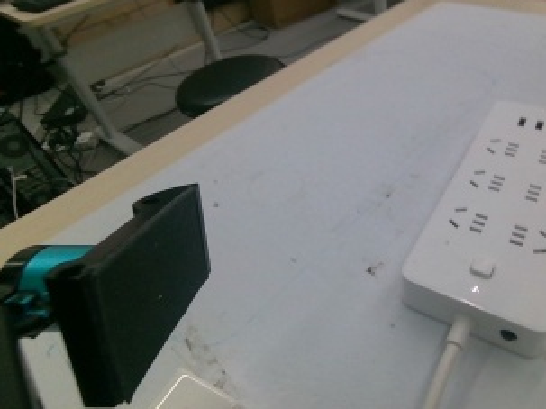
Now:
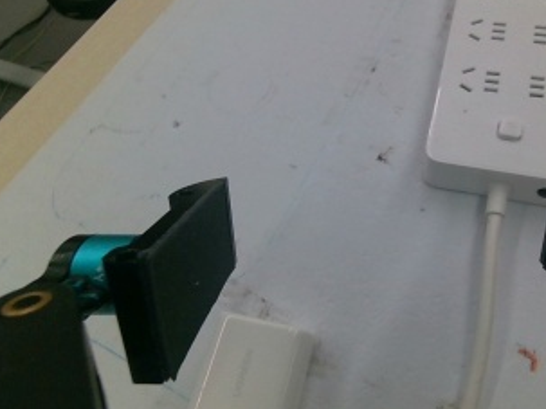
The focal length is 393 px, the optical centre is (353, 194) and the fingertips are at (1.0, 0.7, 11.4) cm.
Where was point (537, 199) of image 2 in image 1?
[501, 340]
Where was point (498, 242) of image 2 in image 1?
[450, 372]
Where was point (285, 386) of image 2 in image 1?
out of view
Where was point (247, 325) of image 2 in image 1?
[199, 387]
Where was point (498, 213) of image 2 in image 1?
[456, 343]
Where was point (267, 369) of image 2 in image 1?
out of view
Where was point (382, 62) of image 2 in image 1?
[398, 191]
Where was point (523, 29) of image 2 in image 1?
[518, 185]
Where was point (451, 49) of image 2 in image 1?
[451, 189]
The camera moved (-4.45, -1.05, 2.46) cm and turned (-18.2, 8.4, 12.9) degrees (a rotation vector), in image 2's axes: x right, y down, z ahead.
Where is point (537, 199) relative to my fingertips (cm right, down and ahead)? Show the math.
In image 1: (501, 340)
Lens distortion: small
Corrected for the turn = (501, 340) rotated by (18.2, -8.4, -12.9) degrees = (445, 180)
Disparity in x = 445 - 537 = -92 px
Pixels from centre = 445 - 353 = 92 px
Depth = (focal length * move right - pixels from centre * move ahead) / disparity = (393 * (-4.45) - 92 * 2.46) / (-92) = (-1748.85 - 226.32) / (-92) = -1975.17 / (-92) = 21.5 cm
Right of the camera ≈ 10.2 cm
Down from the camera ≈ 0.2 cm
Offset = (right, down, depth) - fingertips = (10.2, 0.2, 21.5) - (1.0, 0.7, 11.4) = (9.2, -0.5, 10.1) cm
Would the fingertips close on that exact spot? no
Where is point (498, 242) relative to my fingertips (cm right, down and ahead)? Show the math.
In image 1: (450, 372)
Lens distortion: small
Corrected for the turn = (450, 372) rotated by (18.2, -8.4, -12.9) degrees = (406, 218)
Disparity in x = 406 - 498 = -92 px
Pixels from centre = 406 - 353 = 53 px
Depth = (focal length * move right - pixels from centre * move ahead) / disparity = (393 * (-4.45) - 53 * 2.46) / (-92) = (-1748.85 - 130.38) / (-92) = -1879.23 / (-92) = 20.4 cm
Right of the camera = (x - centre x) * depth / focal length = (498 - 353) * 20.4 / 393 = 7.5 cm
Down from the camera = (y - centre y) * depth / focal length = (242 - 194) * 20.4 / 393 = 2.5 cm
Offset = (right, down, depth) - fingertips = (7.5, 2.5, 20.4) - (1.0, 0.7, 11.4) = (6.5, 1.8, 9.0) cm
Would the fingertips close on that exact spot? no
